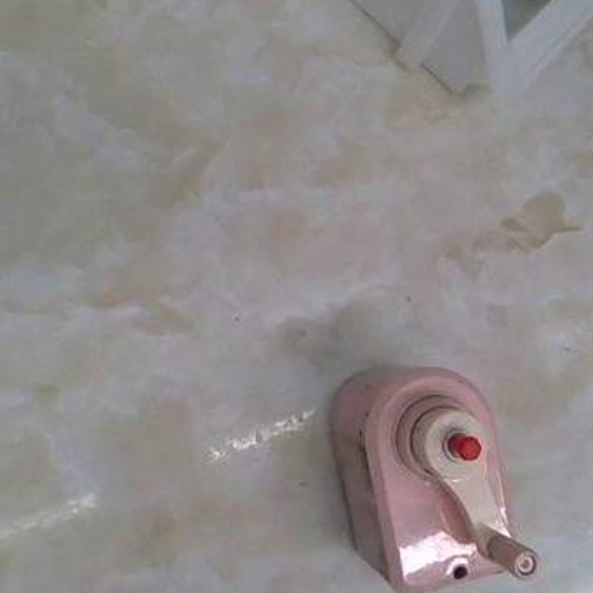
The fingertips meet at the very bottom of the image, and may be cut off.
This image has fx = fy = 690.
Q1. The low-walled translucent plastic bin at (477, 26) right of the gripper?
A1. yes

Q2. How much more forward travel do the fingers need to be level with the low-walled translucent plastic bin?
A2. Along the gripper's pointing direction, the low-walled translucent plastic bin lies ahead of the fingertips by 27.1 centimeters.

